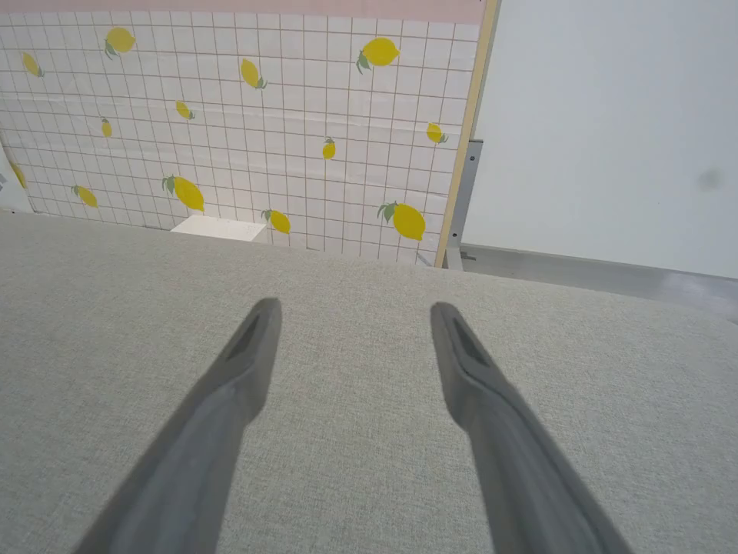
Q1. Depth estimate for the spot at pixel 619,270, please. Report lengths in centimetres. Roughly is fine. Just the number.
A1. 109

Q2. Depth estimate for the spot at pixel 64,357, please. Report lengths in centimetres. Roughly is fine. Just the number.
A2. 27

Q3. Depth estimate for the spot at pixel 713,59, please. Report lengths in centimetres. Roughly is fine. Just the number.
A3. 81

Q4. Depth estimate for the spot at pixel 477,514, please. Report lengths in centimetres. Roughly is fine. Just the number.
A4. 21

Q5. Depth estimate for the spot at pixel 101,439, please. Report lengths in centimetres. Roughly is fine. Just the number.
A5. 22

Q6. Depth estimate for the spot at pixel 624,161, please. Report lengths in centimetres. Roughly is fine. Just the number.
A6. 94

